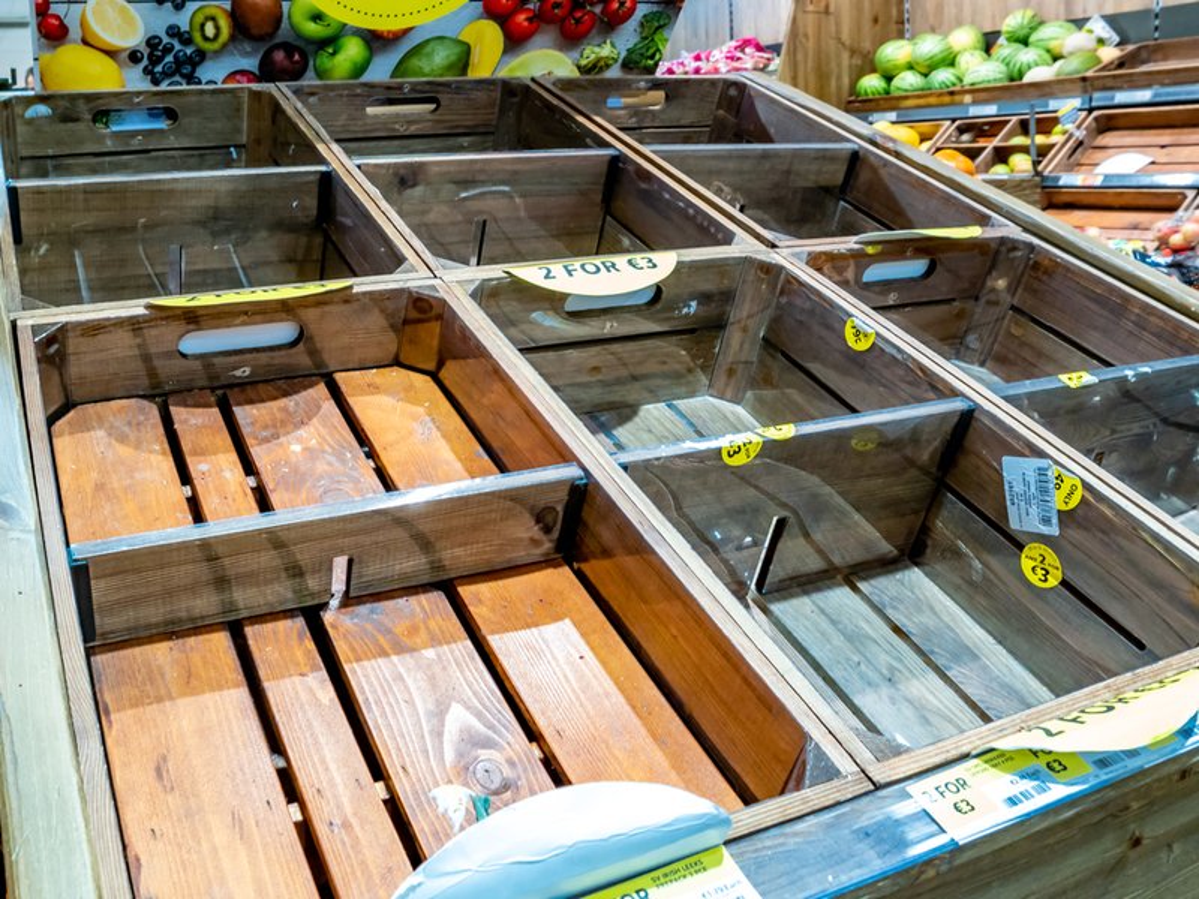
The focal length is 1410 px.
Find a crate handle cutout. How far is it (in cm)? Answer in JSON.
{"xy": [240, 339], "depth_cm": 117.8}
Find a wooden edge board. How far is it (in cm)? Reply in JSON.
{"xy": [310, 550], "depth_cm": 97.5}
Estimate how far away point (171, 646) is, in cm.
95.8
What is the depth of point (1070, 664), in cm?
110.4
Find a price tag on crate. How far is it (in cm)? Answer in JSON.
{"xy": [600, 274], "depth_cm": 122.8}
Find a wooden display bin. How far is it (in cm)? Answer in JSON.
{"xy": [769, 159], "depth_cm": 166.5}
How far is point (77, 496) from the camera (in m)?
1.047
